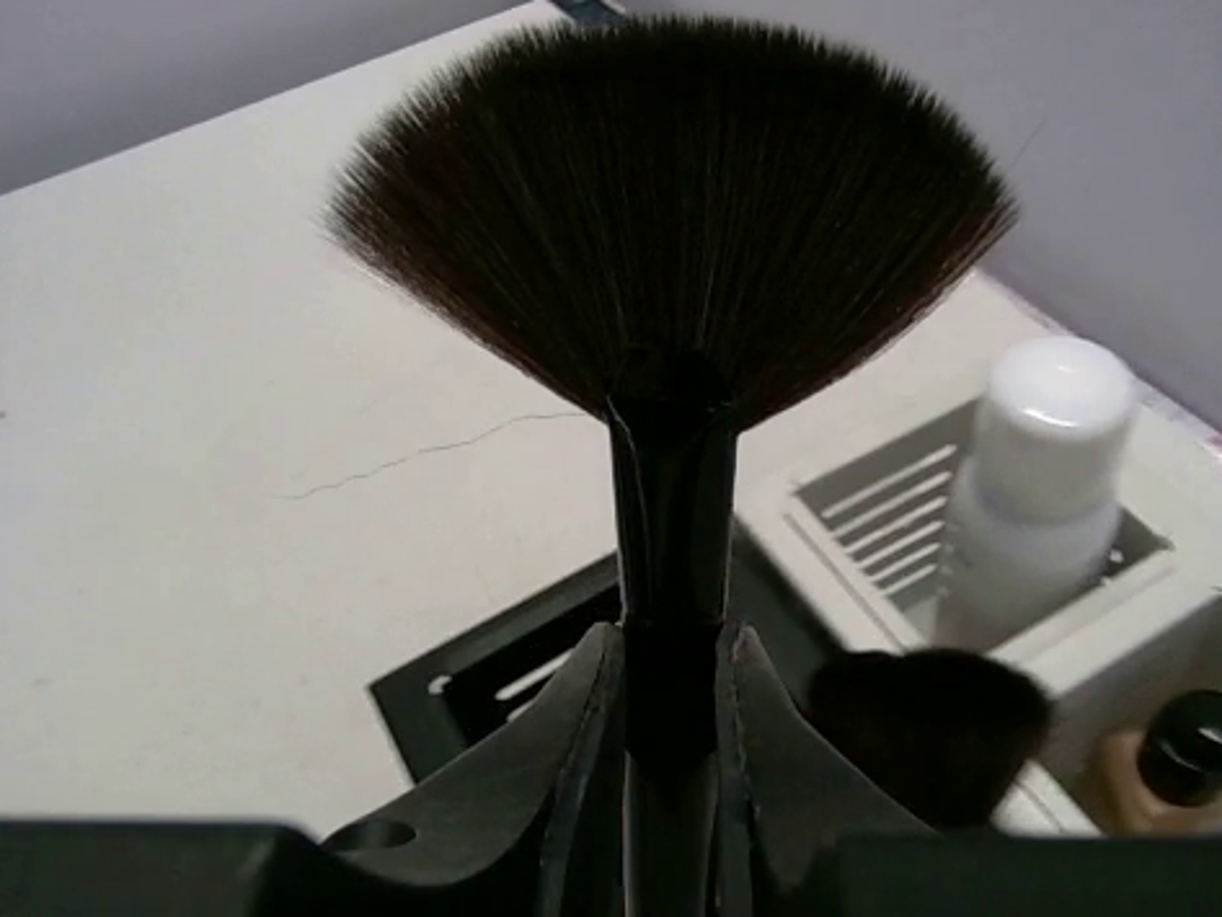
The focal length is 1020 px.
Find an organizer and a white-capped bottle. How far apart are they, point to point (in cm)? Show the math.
Organizer: pixel (1215, 595), depth ~ 26.2 cm
White-capped bottle: pixel (1037, 486), depth ~ 24.6 cm
Difference across the image ~ 5.9 cm
Depth difference = 26.2 - 24.6 = 1.6 cm
Total distance = sqrt(difference across the image**2 + depth difference**2) = sqrt(5.9**2 + 1.6**2) = 6.1 cm
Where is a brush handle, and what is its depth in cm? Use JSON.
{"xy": [670, 409], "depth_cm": 11.3}
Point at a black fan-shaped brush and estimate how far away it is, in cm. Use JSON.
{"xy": [685, 215], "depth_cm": 10.9}
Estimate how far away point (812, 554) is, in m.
0.280
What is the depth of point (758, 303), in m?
0.112
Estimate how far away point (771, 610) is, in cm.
27.2
